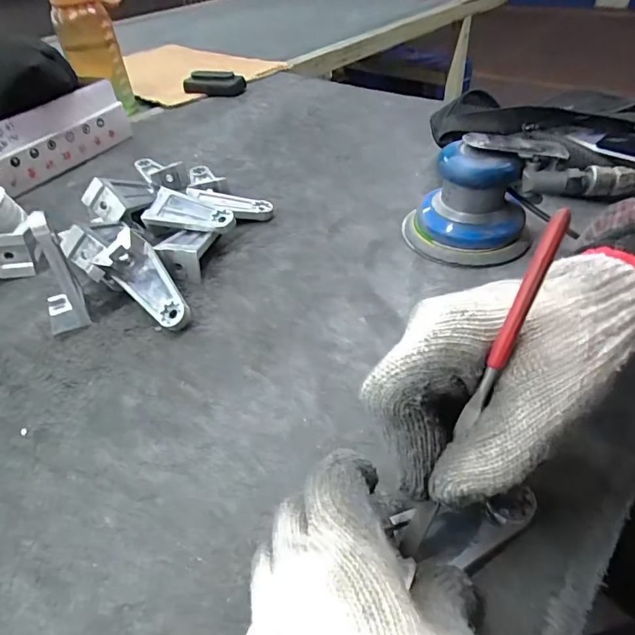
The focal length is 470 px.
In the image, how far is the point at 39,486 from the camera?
28.6 centimetres

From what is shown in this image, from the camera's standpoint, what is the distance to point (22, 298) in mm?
430

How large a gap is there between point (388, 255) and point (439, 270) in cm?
5.4

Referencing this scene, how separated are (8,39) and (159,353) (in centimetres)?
48.5

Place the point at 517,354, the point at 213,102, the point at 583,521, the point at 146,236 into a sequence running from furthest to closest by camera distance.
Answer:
the point at 213,102 > the point at 146,236 > the point at 583,521 > the point at 517,354

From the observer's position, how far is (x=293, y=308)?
39.5cm

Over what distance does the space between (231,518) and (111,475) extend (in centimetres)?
8.4

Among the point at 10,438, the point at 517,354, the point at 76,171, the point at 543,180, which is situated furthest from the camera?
the point at 76,171

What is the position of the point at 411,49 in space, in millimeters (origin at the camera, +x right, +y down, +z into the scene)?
(351, -1003, 1744)

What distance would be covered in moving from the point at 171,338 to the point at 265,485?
0.159m

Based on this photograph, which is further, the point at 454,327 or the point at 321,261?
the point at 321,261

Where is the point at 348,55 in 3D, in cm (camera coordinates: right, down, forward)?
(7.5, -62.9, 112.0)

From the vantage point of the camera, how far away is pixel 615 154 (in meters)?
0.471

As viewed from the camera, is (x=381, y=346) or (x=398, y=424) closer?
(x=398, y=424)

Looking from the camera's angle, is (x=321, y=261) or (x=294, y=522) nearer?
(x=294, y=522)

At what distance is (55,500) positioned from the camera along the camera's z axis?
27.7 centimetres

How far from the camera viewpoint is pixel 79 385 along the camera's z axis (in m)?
0.346

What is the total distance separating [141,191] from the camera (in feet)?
1.701

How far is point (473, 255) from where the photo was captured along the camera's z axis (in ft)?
1.382

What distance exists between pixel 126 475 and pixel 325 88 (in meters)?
0.747

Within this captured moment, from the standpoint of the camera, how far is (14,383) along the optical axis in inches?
13.84

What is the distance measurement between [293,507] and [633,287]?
18.6 cm

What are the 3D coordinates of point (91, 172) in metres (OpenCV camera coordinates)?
(-0.294, -0.188, 0.605)
